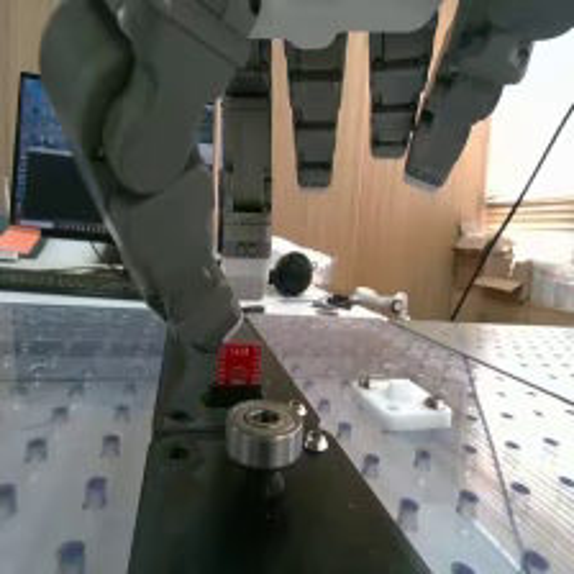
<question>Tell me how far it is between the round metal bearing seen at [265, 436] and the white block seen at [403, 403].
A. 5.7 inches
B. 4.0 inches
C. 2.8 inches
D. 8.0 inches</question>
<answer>B.</answer>
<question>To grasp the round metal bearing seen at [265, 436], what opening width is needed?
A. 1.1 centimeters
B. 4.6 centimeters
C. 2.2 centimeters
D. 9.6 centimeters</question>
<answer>C.</answer>
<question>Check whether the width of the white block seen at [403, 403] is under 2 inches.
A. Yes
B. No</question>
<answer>A.</answer>
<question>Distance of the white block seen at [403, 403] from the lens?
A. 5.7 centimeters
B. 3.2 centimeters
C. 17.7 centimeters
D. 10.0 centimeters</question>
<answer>C.</answer>
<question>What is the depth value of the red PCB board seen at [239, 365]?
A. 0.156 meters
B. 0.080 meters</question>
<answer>A.</answer>
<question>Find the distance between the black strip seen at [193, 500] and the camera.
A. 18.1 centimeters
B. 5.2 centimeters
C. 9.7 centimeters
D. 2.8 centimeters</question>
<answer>C.</answer>
